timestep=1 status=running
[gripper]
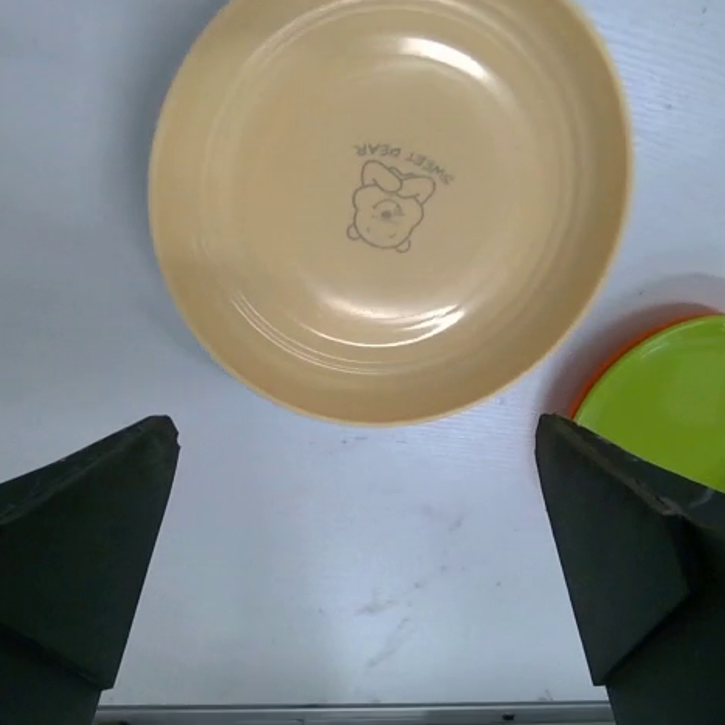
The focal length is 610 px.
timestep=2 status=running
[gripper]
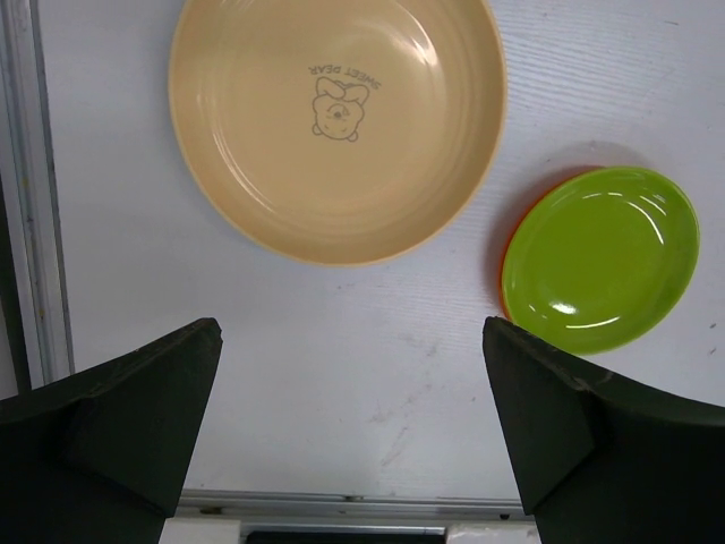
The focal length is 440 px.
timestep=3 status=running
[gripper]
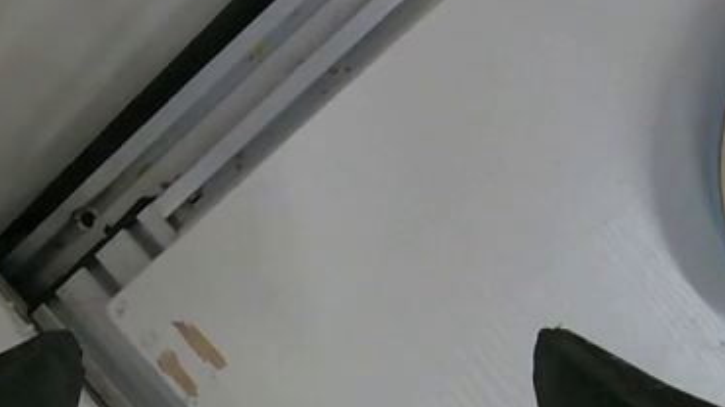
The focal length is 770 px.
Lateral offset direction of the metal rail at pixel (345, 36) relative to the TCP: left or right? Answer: Right.
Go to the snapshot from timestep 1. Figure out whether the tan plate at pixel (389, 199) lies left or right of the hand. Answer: Right.
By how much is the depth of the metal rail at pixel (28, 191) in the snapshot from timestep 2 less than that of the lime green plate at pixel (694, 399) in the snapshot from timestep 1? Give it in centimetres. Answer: 5.0 cm.
